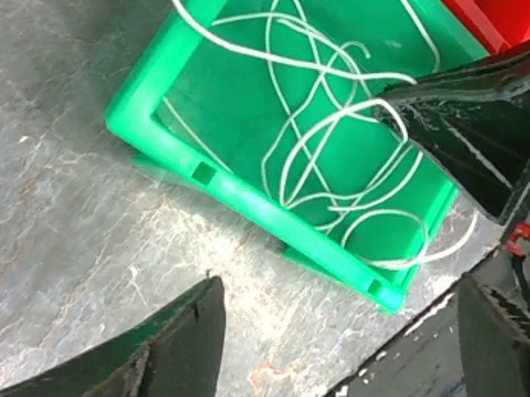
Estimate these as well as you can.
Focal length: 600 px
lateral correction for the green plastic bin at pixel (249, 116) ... left
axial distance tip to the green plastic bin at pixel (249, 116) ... 14.2 centimeters
